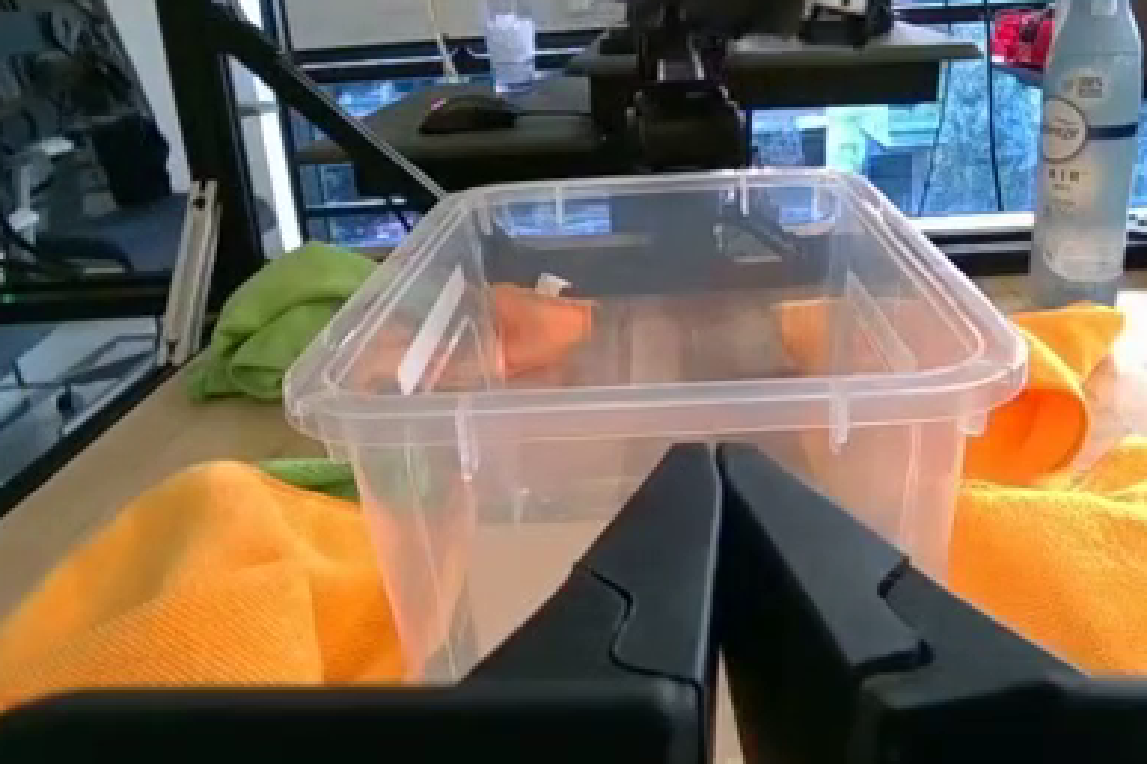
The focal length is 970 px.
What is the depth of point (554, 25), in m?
3.366
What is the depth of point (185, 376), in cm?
65.9
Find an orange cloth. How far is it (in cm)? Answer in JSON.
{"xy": [221, 590], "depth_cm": 29.0}
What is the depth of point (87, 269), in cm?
82.8
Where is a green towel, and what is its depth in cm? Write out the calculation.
Location: (280, 307)
Edges: (218, 396), (330, 246)
Size in the image = √((330 - 218)² + (396 - 246)²) = 187 px
Real size ≈ 12.0 cm
Depth = focal length × real size / size in the image = 970 × 12.0 / 187 = 62.2 cm
